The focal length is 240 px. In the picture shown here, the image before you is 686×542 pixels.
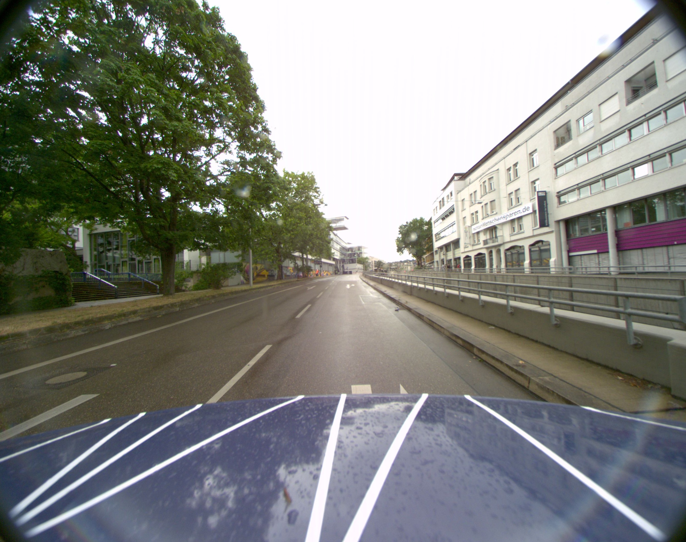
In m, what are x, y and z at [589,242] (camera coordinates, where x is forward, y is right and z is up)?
(23.11, 23.46, 2.99)

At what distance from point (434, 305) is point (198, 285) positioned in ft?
85.5

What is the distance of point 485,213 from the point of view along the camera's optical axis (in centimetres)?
3672

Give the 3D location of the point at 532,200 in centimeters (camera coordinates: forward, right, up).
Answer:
(2848, 2228, 867)

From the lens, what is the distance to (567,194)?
24151 millimetres

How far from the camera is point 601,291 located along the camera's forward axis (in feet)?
34.7

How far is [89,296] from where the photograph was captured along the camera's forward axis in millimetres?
18444

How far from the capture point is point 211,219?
724 inches

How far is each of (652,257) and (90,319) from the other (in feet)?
112

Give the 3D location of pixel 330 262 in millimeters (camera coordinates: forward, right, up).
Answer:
(79065, -4492, 3589)

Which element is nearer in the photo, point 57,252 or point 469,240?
point 57,252

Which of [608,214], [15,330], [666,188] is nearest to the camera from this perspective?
[15,330]

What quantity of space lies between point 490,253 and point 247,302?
37.0m

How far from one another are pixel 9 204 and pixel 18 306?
32.1 ft

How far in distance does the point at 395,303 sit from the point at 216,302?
10087mm

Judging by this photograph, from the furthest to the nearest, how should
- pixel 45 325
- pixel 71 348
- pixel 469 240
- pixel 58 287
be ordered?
pixel 469 240 > pixel 58 287 > pixel 45 325 > pixel 71 348

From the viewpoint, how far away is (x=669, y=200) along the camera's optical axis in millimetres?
17660

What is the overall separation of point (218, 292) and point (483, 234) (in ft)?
128

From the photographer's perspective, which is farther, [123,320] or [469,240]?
[469,240]

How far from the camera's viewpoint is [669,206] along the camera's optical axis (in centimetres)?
1770

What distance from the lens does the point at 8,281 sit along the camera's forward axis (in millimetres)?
12476

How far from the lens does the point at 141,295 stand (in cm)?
2122
